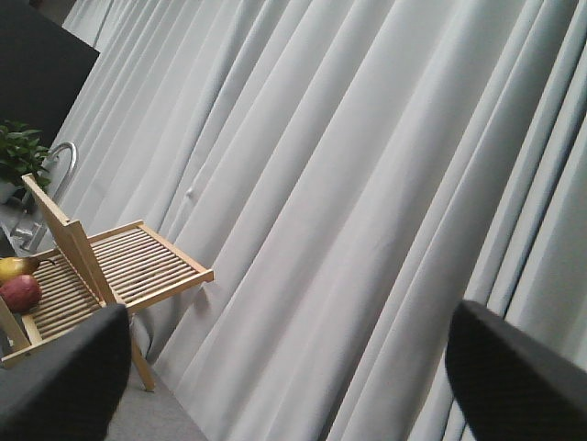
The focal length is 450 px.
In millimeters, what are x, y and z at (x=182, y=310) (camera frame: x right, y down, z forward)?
(-272, 236, 1073)

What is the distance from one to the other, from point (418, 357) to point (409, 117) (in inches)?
16.06

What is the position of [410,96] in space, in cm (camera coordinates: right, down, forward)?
(22.1, -22.2, 87.9)

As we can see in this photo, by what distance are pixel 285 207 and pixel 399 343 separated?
390 mm

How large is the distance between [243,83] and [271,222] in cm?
54.5

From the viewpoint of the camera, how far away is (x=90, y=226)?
172.0 cm

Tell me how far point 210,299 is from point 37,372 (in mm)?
973

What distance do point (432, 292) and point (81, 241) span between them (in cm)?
60.3

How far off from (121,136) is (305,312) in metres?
1.322

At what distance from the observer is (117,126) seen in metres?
1.922

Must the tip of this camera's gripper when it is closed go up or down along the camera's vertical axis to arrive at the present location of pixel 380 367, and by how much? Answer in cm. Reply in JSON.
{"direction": "down", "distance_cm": 20.6}

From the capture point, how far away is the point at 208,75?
55.61 inches

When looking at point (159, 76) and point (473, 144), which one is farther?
point (159, 76)

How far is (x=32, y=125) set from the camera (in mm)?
2379

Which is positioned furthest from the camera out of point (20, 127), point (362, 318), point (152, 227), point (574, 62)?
point (20, 127)

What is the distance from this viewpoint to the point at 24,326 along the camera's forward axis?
876 millimetres

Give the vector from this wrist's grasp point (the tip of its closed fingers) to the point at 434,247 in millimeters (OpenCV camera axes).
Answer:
(211, 25, 578)

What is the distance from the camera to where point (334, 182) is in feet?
2.966

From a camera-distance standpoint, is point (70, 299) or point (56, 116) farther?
point (56, 116)

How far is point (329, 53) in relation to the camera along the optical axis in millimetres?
998

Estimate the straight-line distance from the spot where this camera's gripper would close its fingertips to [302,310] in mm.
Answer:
792

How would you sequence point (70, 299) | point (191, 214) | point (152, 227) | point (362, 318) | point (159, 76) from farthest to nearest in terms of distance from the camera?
point (159, 76) > point (152, 227) > point (191, 214) > point (70, 299) > point (362, 318)

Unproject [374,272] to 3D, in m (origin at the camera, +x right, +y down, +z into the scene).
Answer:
(0.134, 0.107, 0.777)

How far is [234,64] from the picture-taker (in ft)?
4.347

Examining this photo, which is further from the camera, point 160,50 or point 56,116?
point 56,116

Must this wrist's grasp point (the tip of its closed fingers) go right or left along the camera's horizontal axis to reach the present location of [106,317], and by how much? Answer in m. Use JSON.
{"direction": "left", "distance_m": 0.043}

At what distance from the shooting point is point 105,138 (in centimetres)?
197.2
